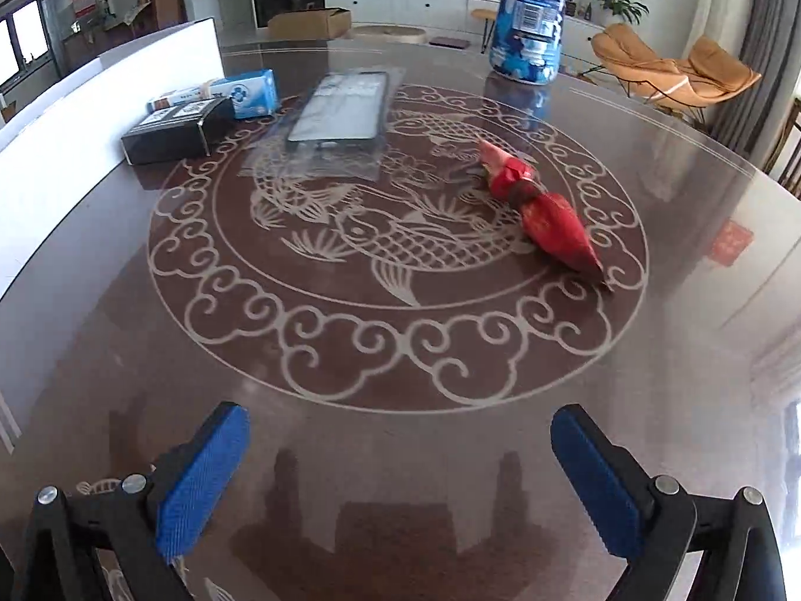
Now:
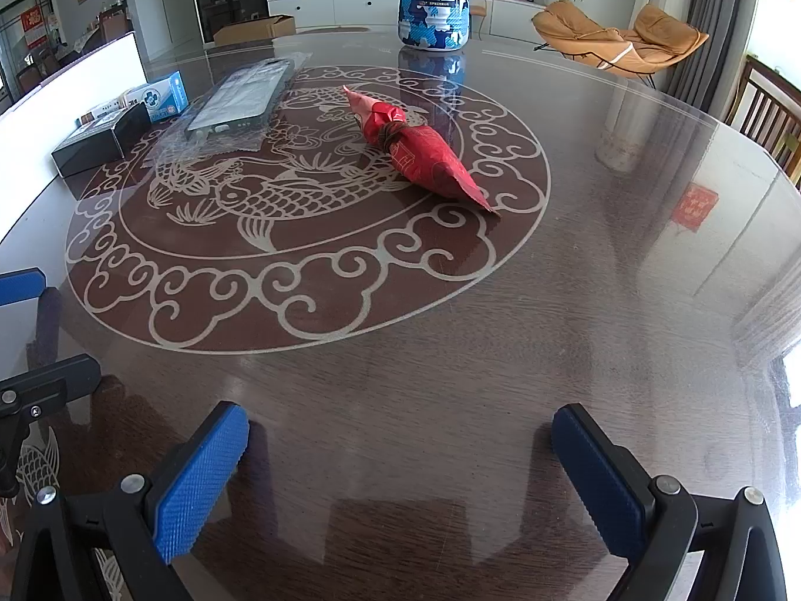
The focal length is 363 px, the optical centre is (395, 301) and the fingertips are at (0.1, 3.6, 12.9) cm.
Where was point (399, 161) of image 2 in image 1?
[532, 226]
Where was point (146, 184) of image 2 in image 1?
[246, 195]
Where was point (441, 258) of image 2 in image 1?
[571, 331]
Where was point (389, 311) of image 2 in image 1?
[532, 380]
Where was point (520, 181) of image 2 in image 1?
[625, 254]
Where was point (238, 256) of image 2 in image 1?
[378, 305]
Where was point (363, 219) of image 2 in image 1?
[500, 282]
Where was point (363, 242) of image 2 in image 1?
[504, 308]
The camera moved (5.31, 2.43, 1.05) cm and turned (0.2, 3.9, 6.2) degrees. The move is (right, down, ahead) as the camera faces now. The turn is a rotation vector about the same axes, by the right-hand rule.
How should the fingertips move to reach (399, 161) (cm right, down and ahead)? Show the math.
In image 1: (532, 226)
Lens distortion: too large to triangulate
Estimated depth ≈ 17.3 cm
Right of the camera ≈ 0.2 cm
Down from the camera ≈ -7.0 cm
Offset = (right, down, depth) - fingertips = (0.2, -7.0, 17.3) - (0.1, 3.6, 12.9) = (0.1, -10.6, 4.4) cm
Would closing now pinch that exact spot? no
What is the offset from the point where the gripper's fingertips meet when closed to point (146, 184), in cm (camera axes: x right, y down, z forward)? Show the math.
In image 1: (246, 195)
Lens distortion: too large to triangulate
Estimated depth ≈ 19.6 cm
Right of the camera ≈ -17.1 cm
Down from the camera ≈ -8.1 cm
Offset = (right, down, depth) - fingertips = (-17.1, -8.1, 19.6) - (0.1, 3.6, 12.9) = (-17.2, -11.7, 6.7) cm
Would closing now pinch that exact spot? no
